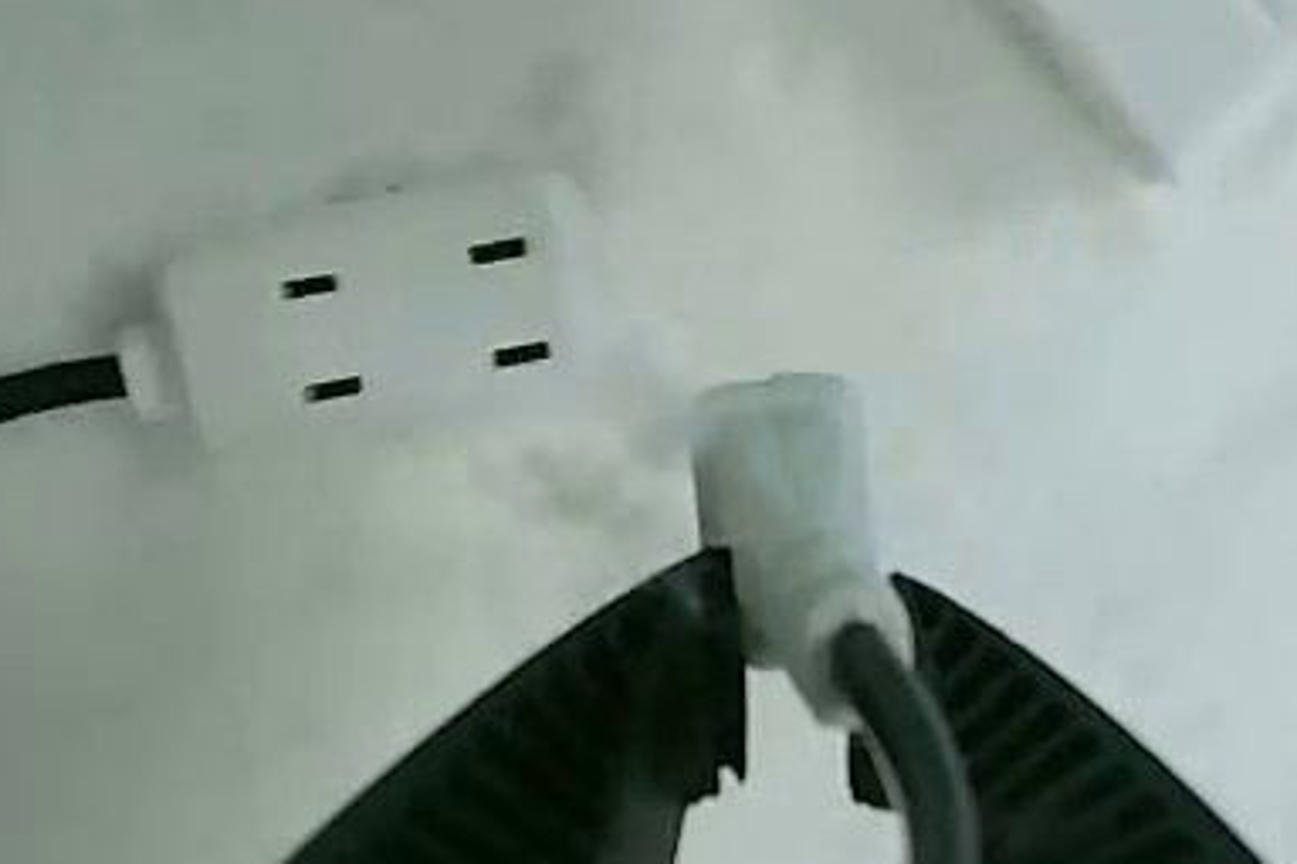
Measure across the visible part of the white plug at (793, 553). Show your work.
True size ≈ 1.3 cm
Opposite edges: (731, 567), (874, 536)
Apparent size = √((874 - 731)² + (567 - 536)²) = 146 px
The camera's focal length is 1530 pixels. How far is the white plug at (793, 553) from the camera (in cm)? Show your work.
Depth = focal length × true size / apparent size = 1530 × 1.3 / 146 = 13.6 cm
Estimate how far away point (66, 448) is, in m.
0.19
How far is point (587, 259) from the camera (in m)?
0.20
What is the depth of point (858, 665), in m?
0.12
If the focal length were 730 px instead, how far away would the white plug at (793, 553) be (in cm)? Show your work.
Depth = focal length × true size / apparent size = 730 × 1.3 / 146 = 6.5 cm
